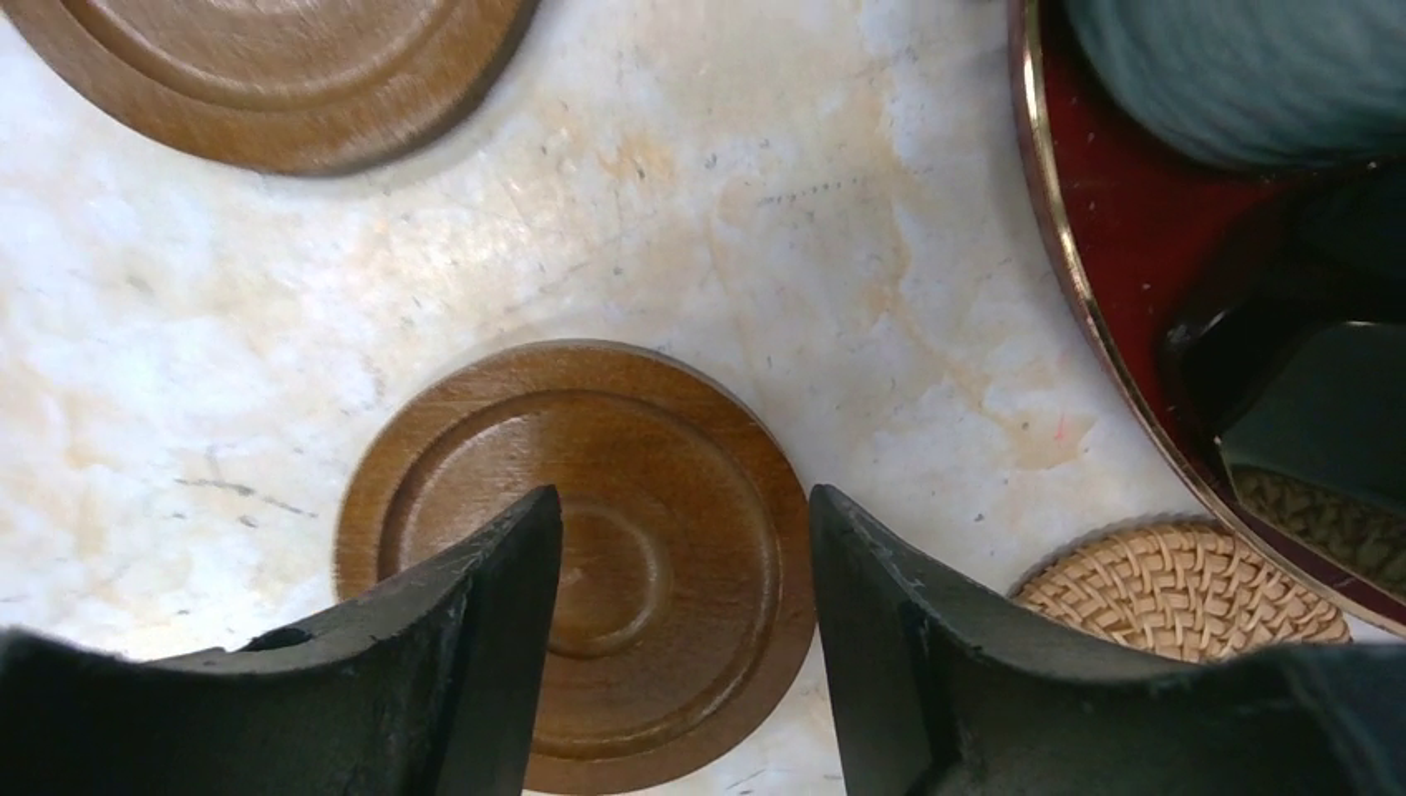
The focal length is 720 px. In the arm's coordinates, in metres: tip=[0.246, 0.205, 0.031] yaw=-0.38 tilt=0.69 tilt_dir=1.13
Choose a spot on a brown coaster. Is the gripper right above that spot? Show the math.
Brown coaster: at (587, 418)
Spot straight below the gripper: (682, 486)
Gap right in the picture ≈ -0.021 m
Gap up in the picture ≈ 0.015 m
Picture right, in the arm's axes = (cos(yaw), sin(yaw)) = (cos(-0.38), sin(-0.38)) = (0.929, -0.371)
Picture up, in the arm's axes = (-sin(yaw), cos(yaw)) = (0.371, 0.929)
Move = gap right × picture right + gap up × picture up = -0.021 × (0.929, -0.371) + 0.015 × (0.371, 0.929) = (-0.014, 0.022) m
Goal = tip + move = (0.246, 0.205) + (-0.014, 0.022) = (0.232, 0.227) m
Distance to move = √((-0.014)² + 0.022²) = 0.026 m
Lined up (within 0.02 m)? 0.026 ≥ 0.02, so no
